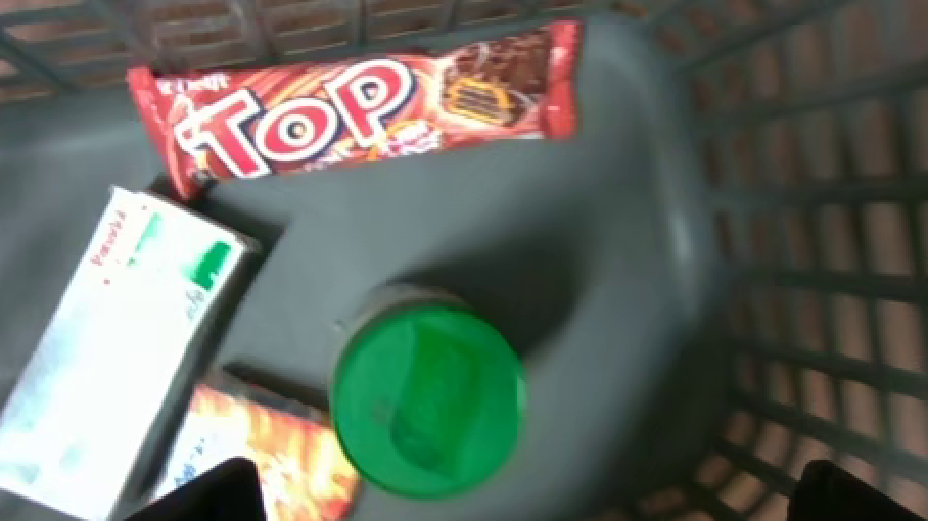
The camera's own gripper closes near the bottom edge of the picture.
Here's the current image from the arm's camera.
Measured in the wrist cam image, the red snack wrapper seen at [301, 117]'s vertical distance from the end effector's aim line is 0.8 cm up.
The fingertips would draw even with the white-and-green carton seen at [160, 262] after a forward move of 15.5 cm.
Looking down the gripper's axis, the fingertips are behind the red snack wrapper seen at [301, 117] by 19.2 cm.
I need to move sideways to line up with the red snack wrapper seen at [301, 117], and the move is 8.8 cm left.
To line up with the white-and-green carton seen at [160, 262], the gripper must shift left.
